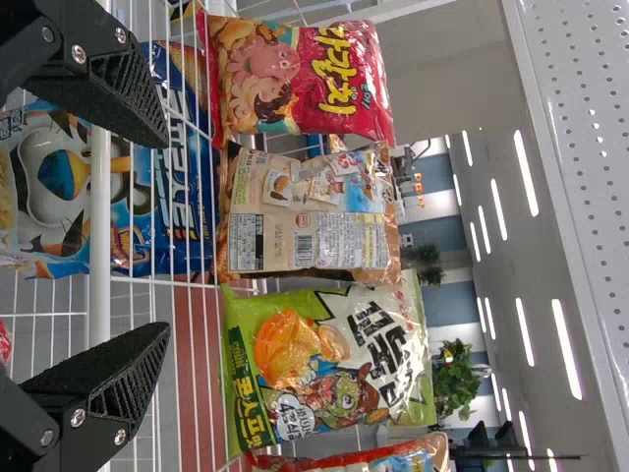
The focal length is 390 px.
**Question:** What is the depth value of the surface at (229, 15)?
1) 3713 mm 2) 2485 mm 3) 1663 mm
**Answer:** 3)

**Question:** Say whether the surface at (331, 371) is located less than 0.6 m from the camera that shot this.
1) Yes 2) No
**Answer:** 1)

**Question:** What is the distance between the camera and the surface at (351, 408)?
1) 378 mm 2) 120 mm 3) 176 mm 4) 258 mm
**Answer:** 1)

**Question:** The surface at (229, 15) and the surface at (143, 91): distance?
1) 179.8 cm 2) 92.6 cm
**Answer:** 1)

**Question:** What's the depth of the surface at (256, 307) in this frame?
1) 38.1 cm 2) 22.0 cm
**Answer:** 1)

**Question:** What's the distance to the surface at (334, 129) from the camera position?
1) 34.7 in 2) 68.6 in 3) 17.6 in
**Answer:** 3)

